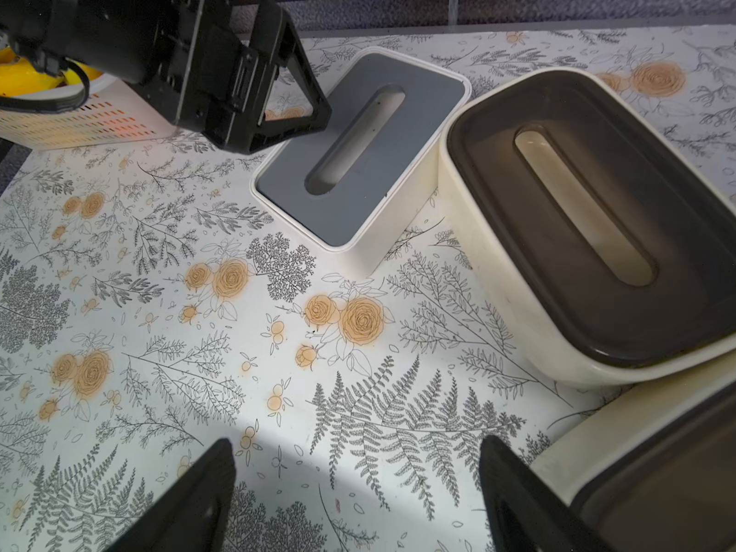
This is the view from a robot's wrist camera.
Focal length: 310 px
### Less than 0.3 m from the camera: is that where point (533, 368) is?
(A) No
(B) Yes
B

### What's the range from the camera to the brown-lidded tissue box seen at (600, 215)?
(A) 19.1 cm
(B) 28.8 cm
A

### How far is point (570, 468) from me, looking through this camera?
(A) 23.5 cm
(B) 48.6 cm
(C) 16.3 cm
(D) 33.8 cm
C

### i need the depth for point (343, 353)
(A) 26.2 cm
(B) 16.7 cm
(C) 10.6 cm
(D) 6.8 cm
A

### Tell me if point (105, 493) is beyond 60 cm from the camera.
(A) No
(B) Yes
A

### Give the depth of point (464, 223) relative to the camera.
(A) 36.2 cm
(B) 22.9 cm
B

